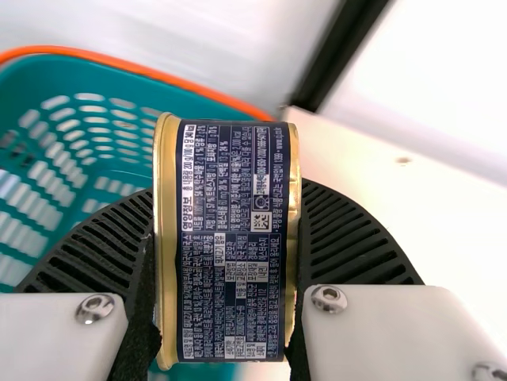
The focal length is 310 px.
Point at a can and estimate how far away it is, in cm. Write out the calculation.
Position in the image: (227, 176)
Edges: (226, 121), (226, 361)
Apparent size = 361 − 121 = 240 px
Physical size ≈ 8.2 cm
Depth = focal length × physical size ÷ apparent size = 310 × 8.2 ÷ 240 = 10.6 cm
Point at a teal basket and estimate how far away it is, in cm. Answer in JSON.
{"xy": [53, 188], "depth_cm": 35.5}
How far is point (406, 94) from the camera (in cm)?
38.1
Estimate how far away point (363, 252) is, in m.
0.090
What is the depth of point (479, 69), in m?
0.332
